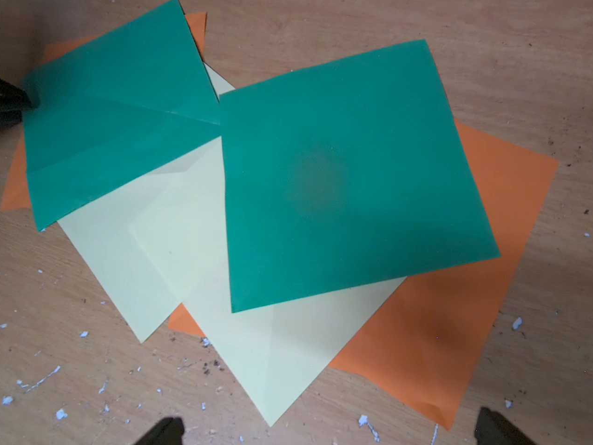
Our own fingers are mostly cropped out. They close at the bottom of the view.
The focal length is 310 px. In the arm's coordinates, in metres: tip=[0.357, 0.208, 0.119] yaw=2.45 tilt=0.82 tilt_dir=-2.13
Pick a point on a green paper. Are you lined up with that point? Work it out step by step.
Green paper: at (352, 199)
Where the gripper would land if lowered straight down: (348, 401)
Error right in the picture ≈ 0.006 m
Error up in the picture ≈ 0.132 m
Picture right, in the arm's axes = (cos(yaw), sin(yaw)) = (cos(2.45), sin(2.45)) = (-0.770, 0.638)
Picture up, in the arm's axes = (-sin(yaw), cos(yaw)) = (-0.638, -0.770)
Move = error right × picture right + error up × picture up = 0.006 × (-0.770, 0.638) + 0.132 × (-0.638, -0.770) = (-0.089, -0.098) m
Goal = tip + move = (0.357, 0.208) + (-0.089, -0.098) = (0.268, 0.110) m
Length of the move = √((-0.089)² + (-0.098)²) = 0.132 m
Lined up (within 0.02 m)? 0.132 ≥ 0.02, so no
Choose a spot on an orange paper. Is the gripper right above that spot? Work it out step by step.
Orange paper: at (15, 199)
Where the gripper would land if lowered straight down: (348, 401)
Error right in the picture ≈ -0.306 m
Error up in the picture ≈ 0.156 m
Picture right, in the arm's axes = (cos(yaw), sin(yaw)) = (cos(2.45), sin(2.45)) = (-0.770, 0.638)
Picture up, in the arm's axes = (-sin(yaw), cos(yaw)) = (-0.638, -0.770)
Move = error right × picture right + error up × picture up = -0.306 × (-0.770, 0.638) + 0.156 × (-0.638, -0.770) = (0.136, -0.315) m
Goal = tip + move = (0.357, 0.208) + (0.136, -0.315) = (0.493, -0.107) m
Length of the move = √(0.136² + (-0.315)²) = 0.343 m
Lined up (within 0.02 m)? 0.343 ≥ 0.02, so no
